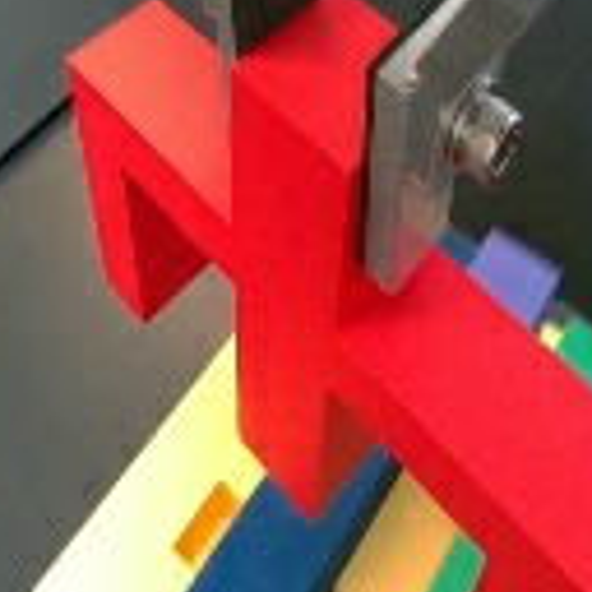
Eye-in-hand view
Measured from the camera, is the spot at pixel x=16, y=182 farther than the spot at pixel x=566, y=339? Answer yes or no. Answer: Yes.
Measured from the camera, is the spot at pixel x=159, y=404 farther than the spot at pixel x=349, y=191? Answer yes or no. Answer: Yes.
Measured from the camera, is the spot at pixel x=117, y=566 farther than the spot at pixel x=575, y=566? Answer yes or no. Answer: Yes.
Depth reading at the spot at pixel x=94, y=335 in centimeters? No need to be exact. Answer: 43
distance from the spot at pixel x=16, y=182 to the spot at pixel x=94, y=335 in centimeters? No need to be exact. Answer: 12
